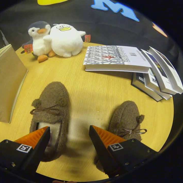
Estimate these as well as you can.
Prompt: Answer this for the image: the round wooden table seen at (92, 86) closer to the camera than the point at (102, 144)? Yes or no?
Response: No.

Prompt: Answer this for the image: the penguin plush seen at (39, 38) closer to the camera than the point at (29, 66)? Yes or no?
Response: Yes.

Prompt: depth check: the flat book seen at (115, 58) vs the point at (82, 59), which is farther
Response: The point at (82, 59) is deeper.

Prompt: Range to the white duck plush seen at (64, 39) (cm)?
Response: Looks like 25.0 cm.

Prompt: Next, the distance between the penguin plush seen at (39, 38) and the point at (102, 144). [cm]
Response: It's about 41.2 cm.

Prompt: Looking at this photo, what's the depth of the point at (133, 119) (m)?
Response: The point at (133, 119) sits about 0.166 m away.

